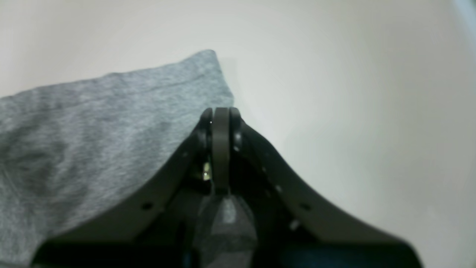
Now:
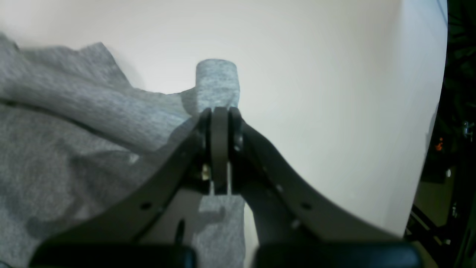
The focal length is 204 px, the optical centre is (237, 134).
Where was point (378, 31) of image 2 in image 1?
[444, 11]
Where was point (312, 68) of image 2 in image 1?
[358, 91]
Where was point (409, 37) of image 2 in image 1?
out of view
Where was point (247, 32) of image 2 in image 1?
[241, 75]
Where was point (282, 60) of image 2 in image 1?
[304, 94]
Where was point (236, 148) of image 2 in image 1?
on the gripper
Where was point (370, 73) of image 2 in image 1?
[458, 69]
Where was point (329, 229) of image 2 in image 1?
on the gripper
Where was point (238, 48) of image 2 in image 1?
[232, 99]
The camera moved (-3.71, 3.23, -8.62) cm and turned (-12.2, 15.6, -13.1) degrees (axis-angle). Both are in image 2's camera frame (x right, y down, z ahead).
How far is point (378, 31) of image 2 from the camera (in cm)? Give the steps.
Match in image 1: (444, 11)
Lens distortion: too large to triangulate
Depth ≈ 34.1 cm
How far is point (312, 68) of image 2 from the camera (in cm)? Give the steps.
Match in image 1: (358, 91)
Lens distortion: small
Without the rotation = (358, 91) rotated by (12.2, -15.6, 13.1) degrees = (307, 73)
Parallax in x = 307 − 312 = -5 px, too small to triangulate
Depth ≈ 28.3 cm
